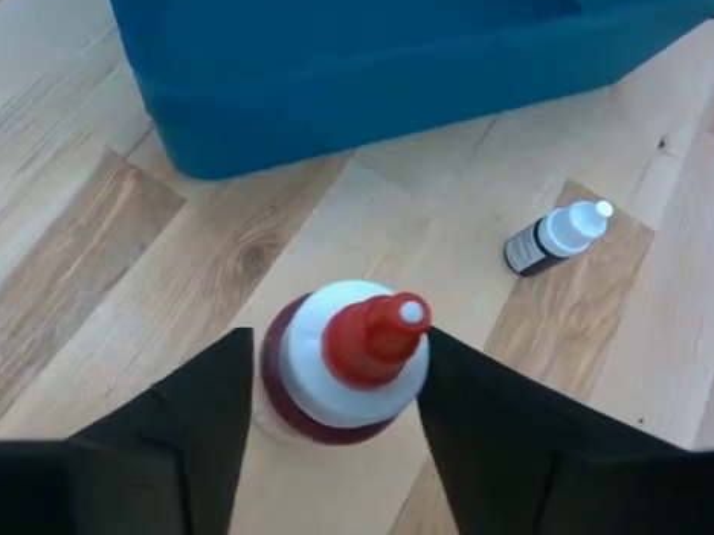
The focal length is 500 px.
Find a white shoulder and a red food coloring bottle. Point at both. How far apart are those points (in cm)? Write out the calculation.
White shoulder: at (304, 362), depth ≈ 9.5 cm
Red food coloring bottle: at (351, 366), depth ≈ 8.9 cm
Gap in the image plane ≈ 0.8 cm
Depth gap = 9.5 - 8.9 = 0.6 cm
Total distance = √(gap in the image plane² + depth gap²) = √(0.8² + 0.6²) = 1.0 cm
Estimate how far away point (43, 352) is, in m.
0.176
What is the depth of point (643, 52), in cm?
21.9
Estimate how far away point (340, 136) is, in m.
0.203
